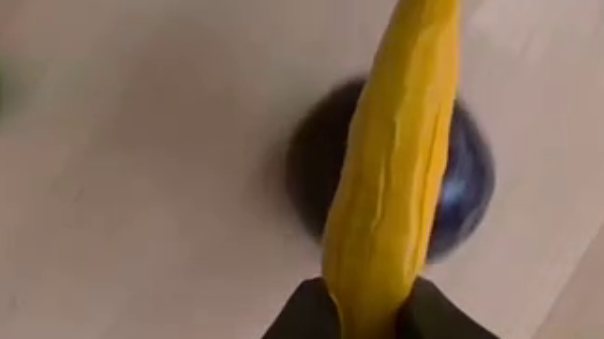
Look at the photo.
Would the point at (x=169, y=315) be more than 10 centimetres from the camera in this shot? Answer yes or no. Yes
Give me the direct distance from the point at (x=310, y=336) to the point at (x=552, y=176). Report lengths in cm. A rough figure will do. Roughly 20 centimetres.
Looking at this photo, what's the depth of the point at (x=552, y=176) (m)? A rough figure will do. Close to 0.25 metres.
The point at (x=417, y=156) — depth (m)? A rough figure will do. Its depth is about 0.09 metres.
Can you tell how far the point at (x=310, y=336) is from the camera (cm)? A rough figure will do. Maybe 8 centimetres.
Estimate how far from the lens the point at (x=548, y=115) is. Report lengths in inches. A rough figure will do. Around 10 inches.
